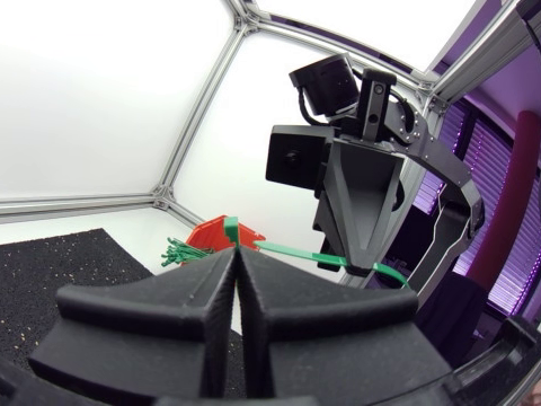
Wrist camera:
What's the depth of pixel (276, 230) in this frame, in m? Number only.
0.821
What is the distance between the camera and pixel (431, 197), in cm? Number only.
217.6
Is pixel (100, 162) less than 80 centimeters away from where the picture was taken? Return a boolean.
True
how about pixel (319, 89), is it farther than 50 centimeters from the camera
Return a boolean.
False
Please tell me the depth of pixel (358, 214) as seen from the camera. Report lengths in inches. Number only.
5.1
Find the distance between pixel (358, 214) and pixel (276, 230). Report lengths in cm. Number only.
69.6
